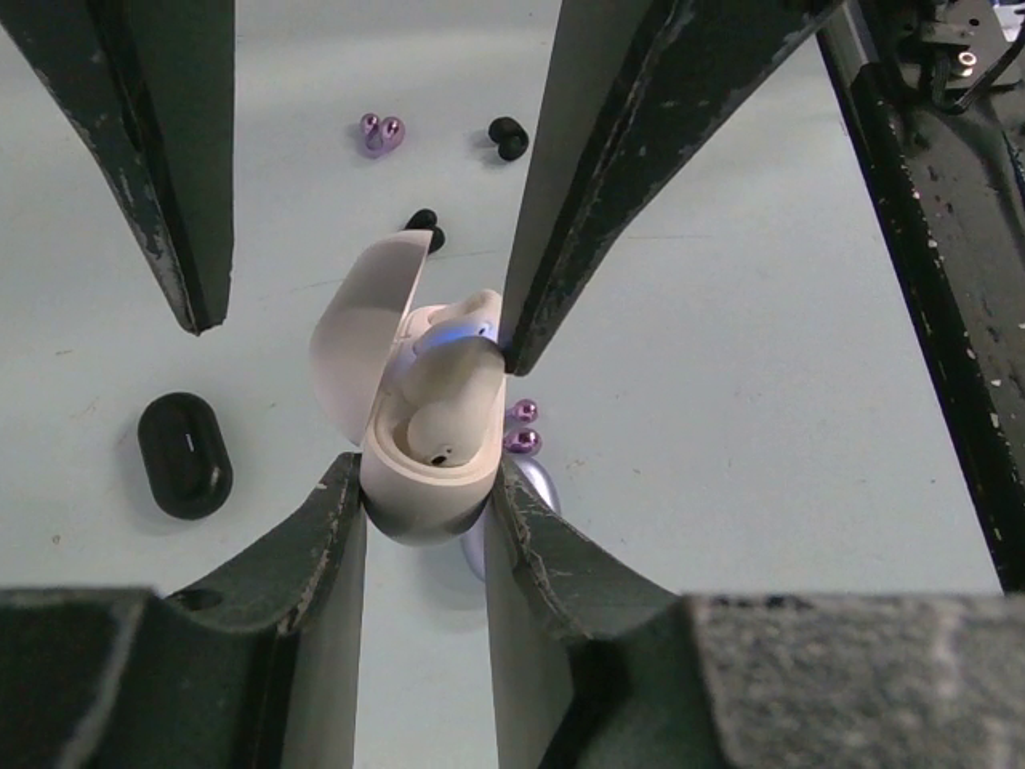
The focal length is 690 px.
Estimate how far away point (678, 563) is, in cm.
32.7
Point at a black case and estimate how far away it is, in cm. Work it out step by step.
Position in the image: (184, 457)
Endpoints: (168, 395), (202, 518)
Size in pixels = √((202 - 168)² + (518 - 395)²) = 128 px
Physical size ≈ 6.5 cm
Depth = focal length · physical size / size in pixels = 690 · 6.5 / 128 = 35.0 cm
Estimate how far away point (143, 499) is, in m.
0.352
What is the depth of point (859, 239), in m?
0.386
